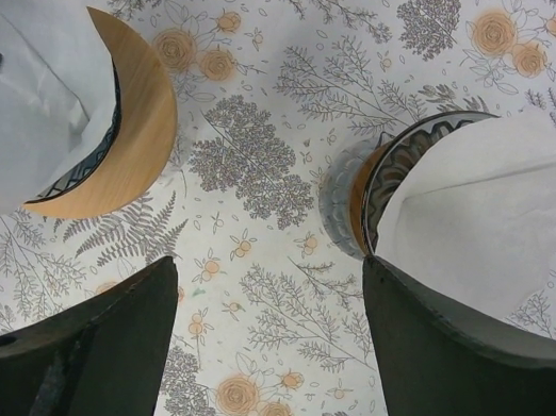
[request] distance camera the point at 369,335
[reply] Somewhere near 395 mm.
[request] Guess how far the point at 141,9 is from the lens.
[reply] Estimated at 369 mm.
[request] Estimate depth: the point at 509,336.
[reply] Close to 77 mm.
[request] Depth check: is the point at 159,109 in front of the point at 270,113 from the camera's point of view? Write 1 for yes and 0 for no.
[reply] 1
